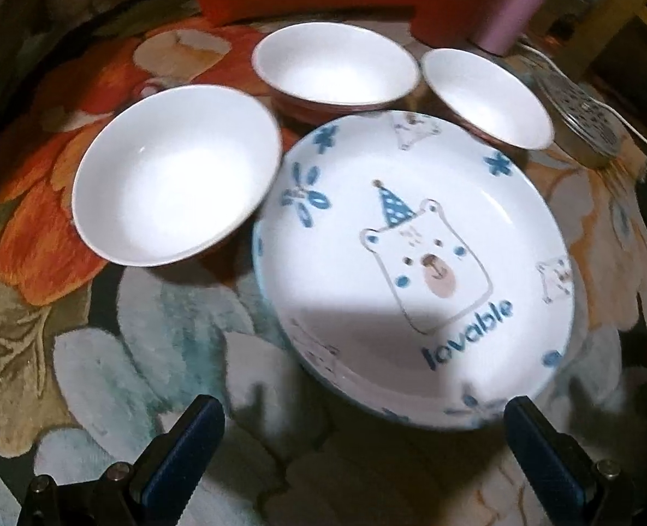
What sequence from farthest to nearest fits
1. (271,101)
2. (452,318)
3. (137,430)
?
(271,101), (452,318), (137,430)

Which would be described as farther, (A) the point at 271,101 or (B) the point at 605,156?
(B) the point at 605,156

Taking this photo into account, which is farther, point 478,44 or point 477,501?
point 478,44

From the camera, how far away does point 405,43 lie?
0.998ft

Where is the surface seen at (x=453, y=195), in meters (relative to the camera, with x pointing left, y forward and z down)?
(-0.085, 0.210, -0.047)

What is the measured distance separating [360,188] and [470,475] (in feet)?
0.602

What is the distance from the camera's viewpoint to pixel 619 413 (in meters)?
0.175

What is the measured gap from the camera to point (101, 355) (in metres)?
0.151

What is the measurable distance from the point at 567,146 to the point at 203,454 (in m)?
0.398

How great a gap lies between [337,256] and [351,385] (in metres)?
0.071

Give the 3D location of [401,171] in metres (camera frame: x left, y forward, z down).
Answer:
(-0.049, 0.209, -0.060)

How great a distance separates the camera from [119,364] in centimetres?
15.1

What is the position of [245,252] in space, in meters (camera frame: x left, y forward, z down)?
(0.043, 0.186, -0.006)

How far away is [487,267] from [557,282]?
0.048 meters

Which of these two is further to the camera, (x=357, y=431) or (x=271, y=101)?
(x=271, y=101)

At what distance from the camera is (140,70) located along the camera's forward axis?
23.8cm

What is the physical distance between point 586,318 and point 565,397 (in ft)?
0.231

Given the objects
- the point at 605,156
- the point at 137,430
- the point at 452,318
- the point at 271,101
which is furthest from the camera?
the point at 605,156

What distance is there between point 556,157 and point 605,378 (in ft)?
0.727

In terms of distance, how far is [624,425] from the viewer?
17.1cm

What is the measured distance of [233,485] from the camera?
0.447 ft

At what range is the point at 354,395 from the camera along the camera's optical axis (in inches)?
5.07

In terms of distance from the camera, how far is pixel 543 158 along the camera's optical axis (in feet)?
0.872
